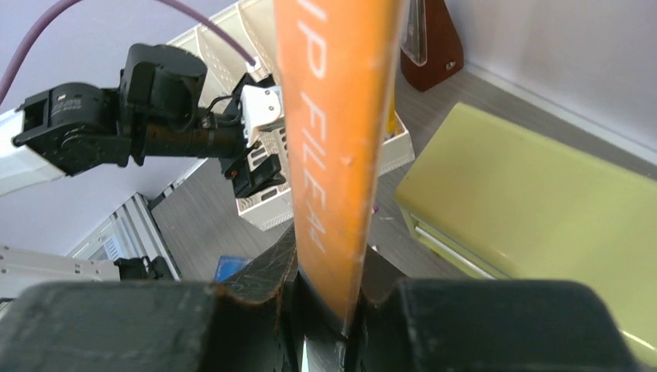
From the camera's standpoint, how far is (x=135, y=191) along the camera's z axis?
840 millimetres

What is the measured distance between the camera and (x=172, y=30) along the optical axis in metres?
0.666

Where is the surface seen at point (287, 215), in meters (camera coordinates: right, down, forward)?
(-0.082, 0.054, 0.644)

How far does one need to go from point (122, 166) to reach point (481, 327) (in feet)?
1.306

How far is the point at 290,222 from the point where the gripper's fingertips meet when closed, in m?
0.513

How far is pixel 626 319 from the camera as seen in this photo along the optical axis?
28.6 centimetres

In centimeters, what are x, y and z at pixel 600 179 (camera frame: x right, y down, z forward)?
(26.3, -0.8, 32.3)

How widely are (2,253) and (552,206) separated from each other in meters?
0.647

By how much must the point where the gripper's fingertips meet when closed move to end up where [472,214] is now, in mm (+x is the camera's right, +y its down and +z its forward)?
(159, 13, 216)

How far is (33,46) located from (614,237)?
84.3 centimetres

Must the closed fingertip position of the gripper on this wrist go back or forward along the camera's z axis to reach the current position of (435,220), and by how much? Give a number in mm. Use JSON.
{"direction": "forward", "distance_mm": 236}

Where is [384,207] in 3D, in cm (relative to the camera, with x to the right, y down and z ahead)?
(9.7, 3.6, 60.3)

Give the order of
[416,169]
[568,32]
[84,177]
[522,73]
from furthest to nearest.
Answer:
[84,177] → [522,73] → [568,32] → [416,169]

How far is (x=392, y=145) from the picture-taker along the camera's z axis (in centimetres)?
56.3

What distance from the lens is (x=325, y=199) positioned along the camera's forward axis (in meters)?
0.060

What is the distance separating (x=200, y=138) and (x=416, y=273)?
37.8cm

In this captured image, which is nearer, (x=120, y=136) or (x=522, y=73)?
(x=120, y=136)

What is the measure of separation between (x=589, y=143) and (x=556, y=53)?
15.3 centimetres

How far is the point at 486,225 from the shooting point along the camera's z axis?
35.6cm

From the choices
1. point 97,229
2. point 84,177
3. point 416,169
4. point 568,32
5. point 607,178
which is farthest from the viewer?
point 97,229

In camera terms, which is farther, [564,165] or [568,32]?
[568,32]

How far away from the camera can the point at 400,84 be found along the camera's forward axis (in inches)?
28.01

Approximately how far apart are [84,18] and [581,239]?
786 millimetres

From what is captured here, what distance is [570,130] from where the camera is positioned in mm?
551

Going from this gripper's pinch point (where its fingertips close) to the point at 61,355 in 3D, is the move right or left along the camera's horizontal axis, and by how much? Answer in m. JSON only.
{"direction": "left", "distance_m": 0.021}

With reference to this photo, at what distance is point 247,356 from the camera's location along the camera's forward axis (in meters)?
0.052

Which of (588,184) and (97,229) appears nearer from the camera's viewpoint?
(588,184)
